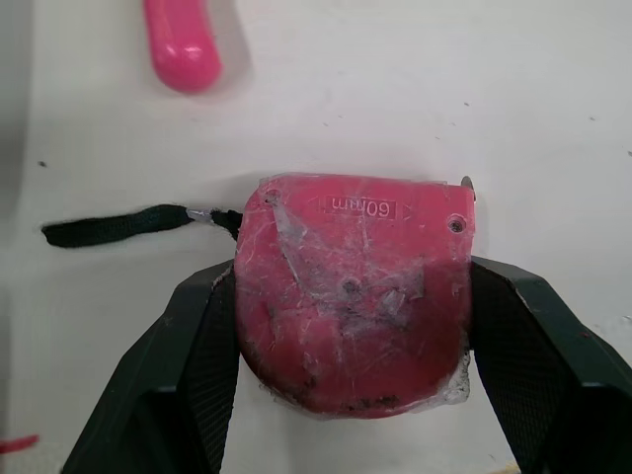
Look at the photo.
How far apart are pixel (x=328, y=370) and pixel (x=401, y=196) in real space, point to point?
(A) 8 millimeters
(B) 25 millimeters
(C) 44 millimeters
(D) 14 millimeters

C

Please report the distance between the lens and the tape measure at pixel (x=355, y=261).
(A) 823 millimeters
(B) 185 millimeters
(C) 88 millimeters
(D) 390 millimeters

C

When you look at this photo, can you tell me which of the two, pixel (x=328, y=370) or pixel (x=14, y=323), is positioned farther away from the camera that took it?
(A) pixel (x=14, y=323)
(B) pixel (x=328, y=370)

A

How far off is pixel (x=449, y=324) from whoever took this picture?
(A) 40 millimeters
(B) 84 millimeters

B

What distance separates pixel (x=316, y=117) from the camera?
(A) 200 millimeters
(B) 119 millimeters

B

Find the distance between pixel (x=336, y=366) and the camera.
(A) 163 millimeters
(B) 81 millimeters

B

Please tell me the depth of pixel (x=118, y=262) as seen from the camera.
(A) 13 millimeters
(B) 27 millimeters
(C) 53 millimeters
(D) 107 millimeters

D

